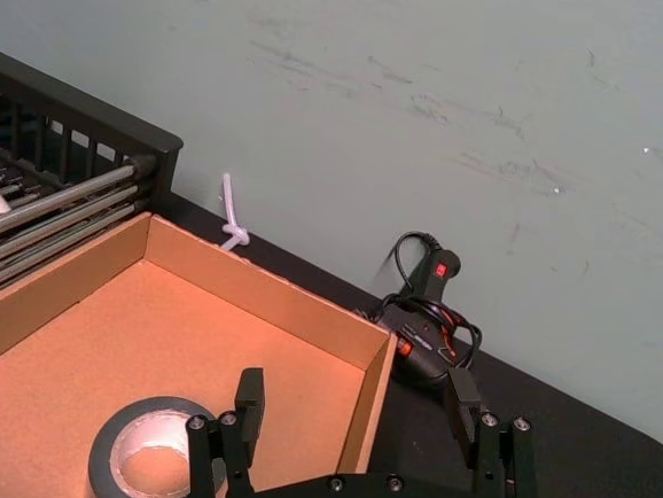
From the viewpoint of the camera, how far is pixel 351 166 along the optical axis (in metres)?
0.381

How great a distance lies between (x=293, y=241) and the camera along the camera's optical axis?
1.402ft

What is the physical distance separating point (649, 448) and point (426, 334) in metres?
0.225

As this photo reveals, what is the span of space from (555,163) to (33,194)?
1.292 feet

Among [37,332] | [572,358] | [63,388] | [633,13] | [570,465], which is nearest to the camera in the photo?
[63,388]

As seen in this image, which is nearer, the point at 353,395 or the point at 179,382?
the point at 179,382

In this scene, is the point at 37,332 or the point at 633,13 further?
the point at 633,13

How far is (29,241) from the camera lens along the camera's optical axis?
23.5 cm

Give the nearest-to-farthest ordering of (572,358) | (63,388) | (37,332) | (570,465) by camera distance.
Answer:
(63,388)
(37,332)
(570,465)
(572,358)

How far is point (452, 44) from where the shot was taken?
321mm

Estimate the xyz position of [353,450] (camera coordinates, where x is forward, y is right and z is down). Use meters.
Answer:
(0.238, 0.012, 0.106)

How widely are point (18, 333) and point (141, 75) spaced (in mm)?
265

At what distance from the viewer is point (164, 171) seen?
1.049ft

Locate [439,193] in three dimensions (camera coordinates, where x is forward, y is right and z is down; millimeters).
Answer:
(367, 88, -45)

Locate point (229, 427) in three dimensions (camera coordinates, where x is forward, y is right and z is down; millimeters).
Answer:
(153, -34, 60)

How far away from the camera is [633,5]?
28.0 centimetres

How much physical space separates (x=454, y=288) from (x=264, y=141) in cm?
21.2

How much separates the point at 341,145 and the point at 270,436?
232 millimetres

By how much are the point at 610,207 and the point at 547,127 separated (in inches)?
3.03

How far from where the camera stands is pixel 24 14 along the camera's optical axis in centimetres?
43.2

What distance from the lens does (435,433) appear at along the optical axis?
0.989 ft

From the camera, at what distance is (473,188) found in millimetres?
357

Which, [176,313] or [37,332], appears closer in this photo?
[37,332]
